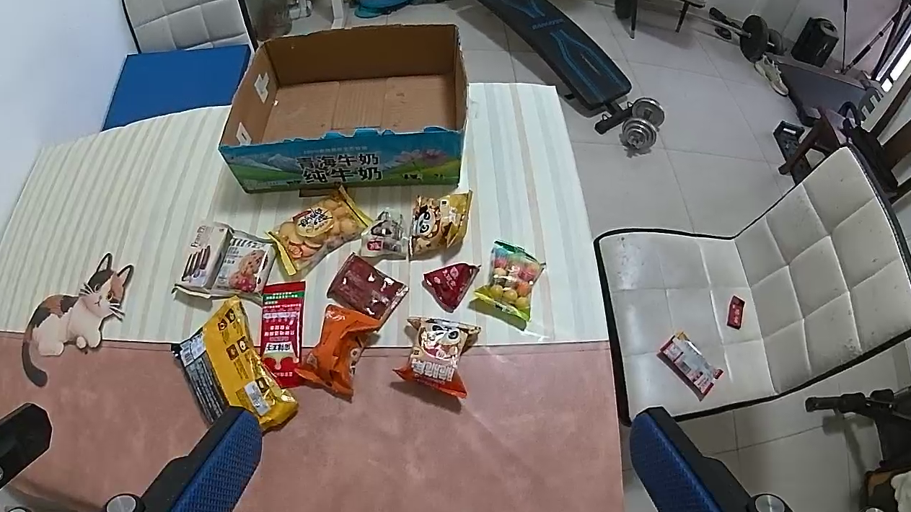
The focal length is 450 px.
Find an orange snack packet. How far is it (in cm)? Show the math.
Position in the image: (330, 363)
Edge pixels: (323, 385), (355, 310)
Size in the image = sqrt((355 - 323)^2 + (385 - 310)^2) = 82 px
Actual size ≈ 9.6 cm
Depth = focal length * actual size / size in the image = 450 * 9.6 / 82 = 52.7 cm
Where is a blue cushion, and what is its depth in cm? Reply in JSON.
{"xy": [178, 80], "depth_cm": 100.2}
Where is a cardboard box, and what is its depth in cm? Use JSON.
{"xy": [366, 106], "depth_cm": 68.6}
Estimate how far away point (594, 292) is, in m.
0.56
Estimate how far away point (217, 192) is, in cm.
62.1
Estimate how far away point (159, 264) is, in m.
0.57
